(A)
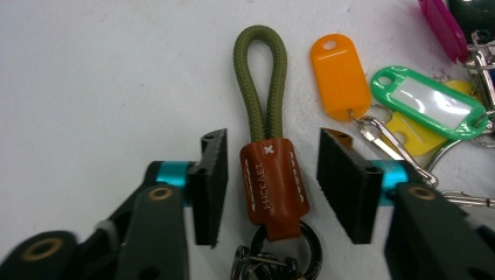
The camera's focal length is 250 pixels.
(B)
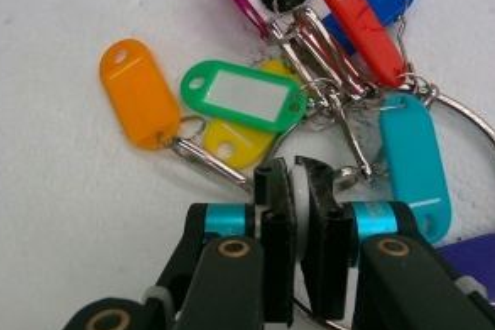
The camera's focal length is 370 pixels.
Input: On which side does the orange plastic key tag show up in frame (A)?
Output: right
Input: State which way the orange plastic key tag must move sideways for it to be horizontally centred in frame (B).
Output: right
